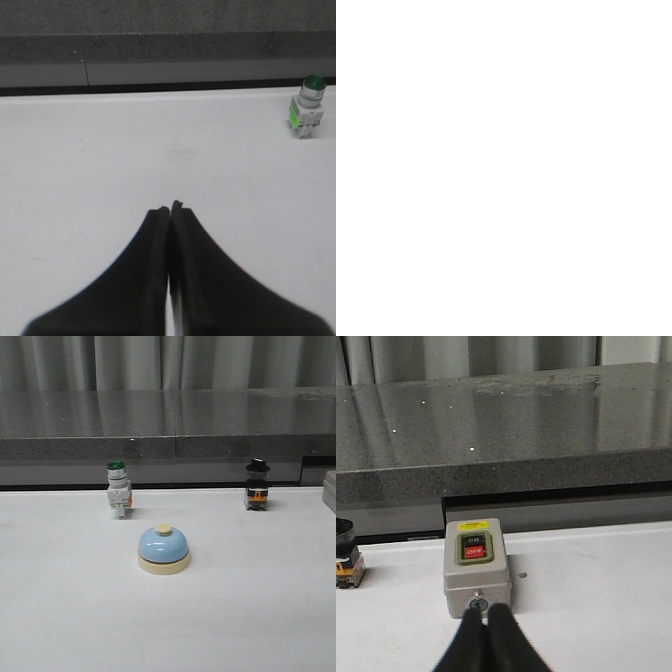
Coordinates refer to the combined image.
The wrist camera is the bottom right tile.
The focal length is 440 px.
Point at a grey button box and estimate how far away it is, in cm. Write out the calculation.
Pixel: (478, 566)
Endpoints: (443, 570), (508, 565)
Size in the image = sqrt((508 - 443)**2 + (570 - 565)**2) = 65 px
True size ~ 5.6 cm
Depth = focal length * true size / size in the image = 440 * 5.6 / 65 = 37.9 cm
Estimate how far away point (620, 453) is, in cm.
48.2
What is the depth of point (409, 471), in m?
0.487
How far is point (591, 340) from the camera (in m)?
1.028
